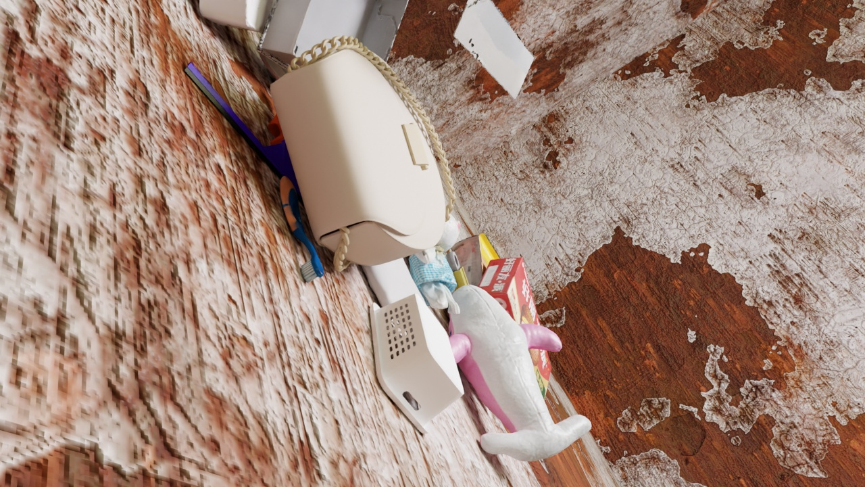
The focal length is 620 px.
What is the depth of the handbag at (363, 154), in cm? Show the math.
Endpoints: (333, 37), (397, 259)
True size ≈ 23.2 cm
Size in the image = √((397 − 333)² + (259 − 37)²) = 231 px
Depth = focal length × true size ÷ size in the image = 620 × 23.2 ÷ 231 = 62.3 cm
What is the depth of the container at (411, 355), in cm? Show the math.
Endpoints: (386, 305), (426, 433)
True size ≈ 12.6 cm
Size in the image = √((426 − 386)² + (433 − 305)²) = 134 px
Depth = focal length × true size ÷ size in the image = 620 × 12.6 ÷ 134 = 58.3 cm
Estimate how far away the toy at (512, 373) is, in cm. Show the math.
Endpoints: (476, 286), (530, 461)
True size ≈ 24.4 cm
Size in the image = √((530 − 476)² + (461 − 286)²) = 183 px
Depth = focal length × true size ÷ size in the image = 620 × 24.4 ÷ 183 = 82.7 cm
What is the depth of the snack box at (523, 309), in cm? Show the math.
Endpoints: (506, 257), (542, 395)
True size ≈ 23.4 cm
Size in the image = √((542 − 506)² + (395 − 257)²) = 143 px
Depth = focal length × true size ÷ size in the image = 620 × 23.4 ÷ 143 = 101.5 cm
